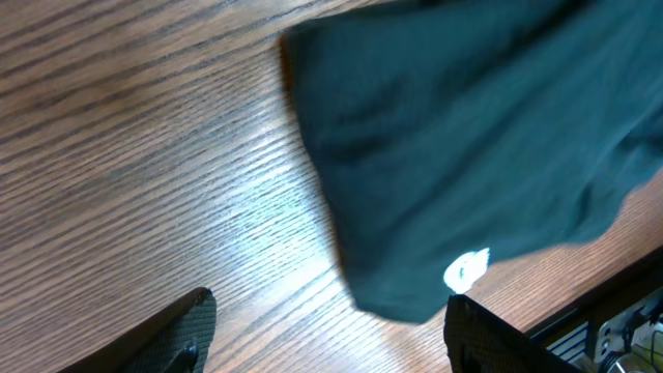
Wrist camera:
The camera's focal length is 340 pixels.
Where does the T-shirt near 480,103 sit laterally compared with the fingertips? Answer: 7.1cm right.
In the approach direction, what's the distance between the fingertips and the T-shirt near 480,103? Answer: Around 9.0cm.
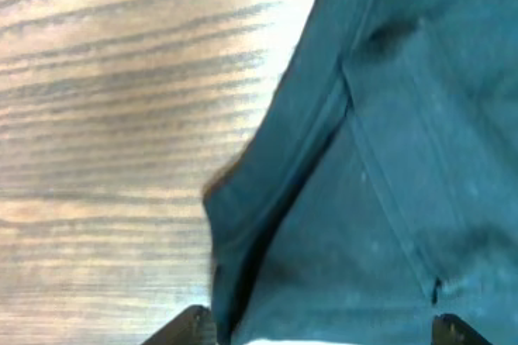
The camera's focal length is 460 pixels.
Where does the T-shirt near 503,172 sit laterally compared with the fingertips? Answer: 8.2cm right.
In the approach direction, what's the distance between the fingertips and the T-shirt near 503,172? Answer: Around 11.7cm.
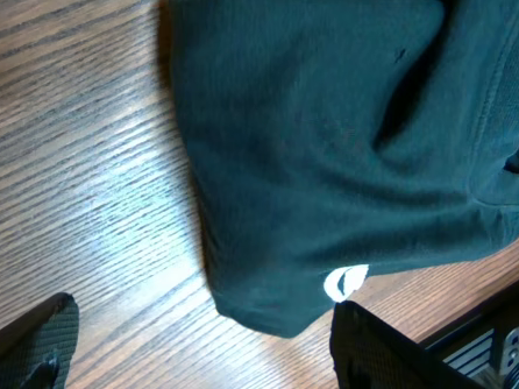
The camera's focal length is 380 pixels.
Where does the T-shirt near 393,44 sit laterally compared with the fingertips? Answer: 6.9cm right.
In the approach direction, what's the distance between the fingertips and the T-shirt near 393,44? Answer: Around 7.5cm.
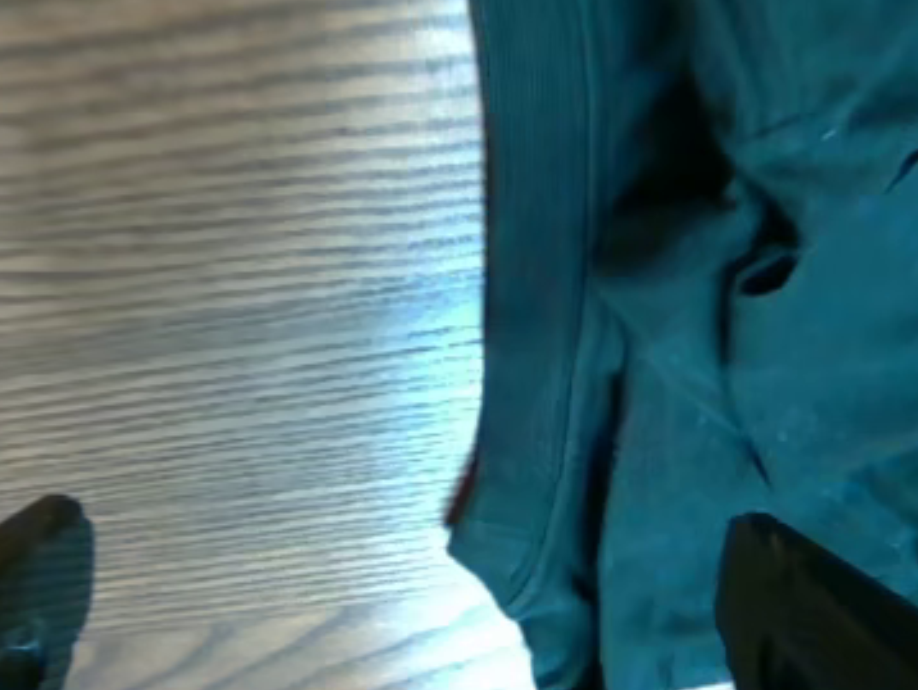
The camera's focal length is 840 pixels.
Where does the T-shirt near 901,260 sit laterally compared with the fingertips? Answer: 9.1cm right.
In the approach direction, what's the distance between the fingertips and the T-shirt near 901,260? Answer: Around 6.5cm.
